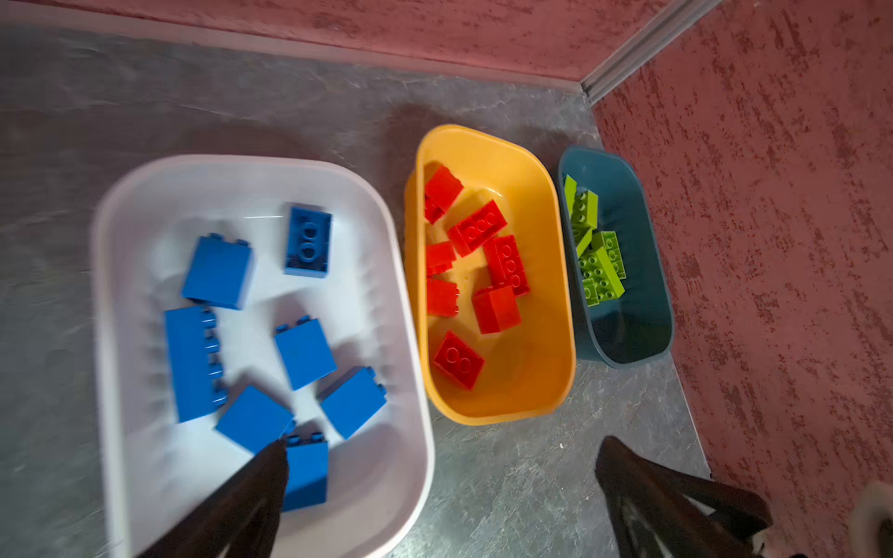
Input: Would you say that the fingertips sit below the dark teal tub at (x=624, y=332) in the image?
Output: Yes.
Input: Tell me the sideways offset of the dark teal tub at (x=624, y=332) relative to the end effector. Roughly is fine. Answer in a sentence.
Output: I need to move sideways to line up with the dark teal tub at (x=624, y=332), and the move is 255 millimeters right.
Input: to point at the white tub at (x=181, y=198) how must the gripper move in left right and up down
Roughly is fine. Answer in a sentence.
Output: Centering the claw on the white tub at (x=181, y=198) means moving it 170 millimeters left and 38 millimeters up.
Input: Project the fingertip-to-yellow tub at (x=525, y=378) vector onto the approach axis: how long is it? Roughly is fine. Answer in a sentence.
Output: To be level with the yellow tub at (x=525, y=378), the gripper must still advance 186 millimeters.
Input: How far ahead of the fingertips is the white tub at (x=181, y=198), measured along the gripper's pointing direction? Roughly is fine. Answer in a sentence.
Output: In the pointing direction, the distance still to close between the jaws and the white tub at (x=181, y=198) is 147 millimeters.
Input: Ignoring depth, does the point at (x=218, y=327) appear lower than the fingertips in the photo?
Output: No.
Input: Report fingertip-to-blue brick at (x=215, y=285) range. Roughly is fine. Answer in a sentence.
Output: The separation between the fingertips and the blue brick at (x=215, y=285) measures 191 millimeters.
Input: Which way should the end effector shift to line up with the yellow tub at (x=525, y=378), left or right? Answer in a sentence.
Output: To bring the tool in line with the yellow tub at (x=525, y=378), nudge it right.
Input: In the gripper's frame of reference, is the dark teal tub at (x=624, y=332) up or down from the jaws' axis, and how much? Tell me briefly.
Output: You'd move 171 millimeters down.
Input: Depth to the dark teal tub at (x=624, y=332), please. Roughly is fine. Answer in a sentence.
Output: From the viewpoint of this photo, the dark teal tub at (x=624, y=332) is 434 millimeters away.
